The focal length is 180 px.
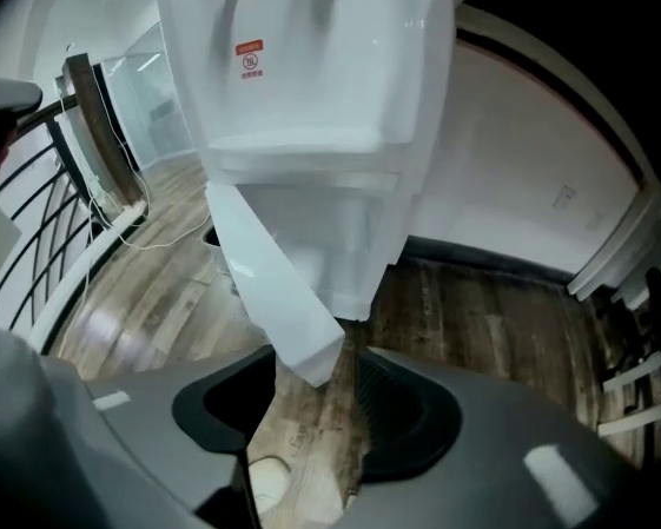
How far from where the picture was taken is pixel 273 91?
5.52 inches

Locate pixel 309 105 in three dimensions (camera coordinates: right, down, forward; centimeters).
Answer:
(-2.0, -17.4, 15.2)

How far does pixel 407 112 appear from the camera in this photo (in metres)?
0.13

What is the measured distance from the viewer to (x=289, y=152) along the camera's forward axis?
0.506 feet

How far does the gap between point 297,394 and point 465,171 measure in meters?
0.71

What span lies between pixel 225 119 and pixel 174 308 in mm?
619

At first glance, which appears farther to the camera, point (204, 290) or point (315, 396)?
point (204, 290)

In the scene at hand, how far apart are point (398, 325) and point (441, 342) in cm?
13.4

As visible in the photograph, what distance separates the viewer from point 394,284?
0.57 m

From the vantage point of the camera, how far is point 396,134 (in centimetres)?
14.9

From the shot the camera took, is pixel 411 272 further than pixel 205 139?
Yes

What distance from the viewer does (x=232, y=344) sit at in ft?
1.42

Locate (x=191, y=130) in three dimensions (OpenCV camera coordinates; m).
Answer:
(-0.174, -0.171, 0.151)

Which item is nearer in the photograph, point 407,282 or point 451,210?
point 451,210

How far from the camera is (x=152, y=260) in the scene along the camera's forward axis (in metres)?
0.61

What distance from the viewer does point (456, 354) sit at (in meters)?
0.42

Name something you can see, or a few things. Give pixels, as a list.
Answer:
- cabinet door (268, 282)
- floor (491, 317)

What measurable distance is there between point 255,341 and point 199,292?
0.29 metres
